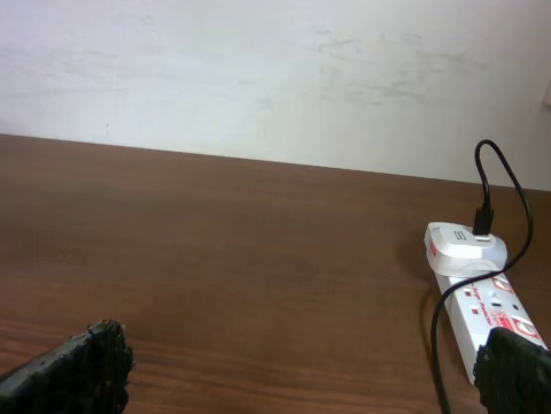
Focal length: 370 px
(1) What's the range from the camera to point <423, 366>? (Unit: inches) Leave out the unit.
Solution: 11.3
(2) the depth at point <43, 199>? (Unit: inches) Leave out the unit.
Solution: 19.4
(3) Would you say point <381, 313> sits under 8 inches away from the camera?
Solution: no
